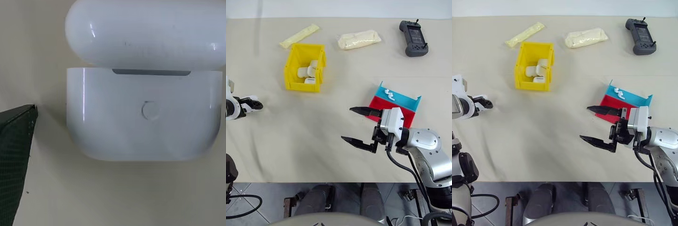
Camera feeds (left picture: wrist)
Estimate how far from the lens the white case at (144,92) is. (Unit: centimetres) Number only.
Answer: 8.4
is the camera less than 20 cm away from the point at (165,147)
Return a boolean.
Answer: True
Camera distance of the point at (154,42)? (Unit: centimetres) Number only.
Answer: 7.2
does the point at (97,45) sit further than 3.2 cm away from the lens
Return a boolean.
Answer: True
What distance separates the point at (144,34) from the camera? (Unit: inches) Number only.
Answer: 2.8
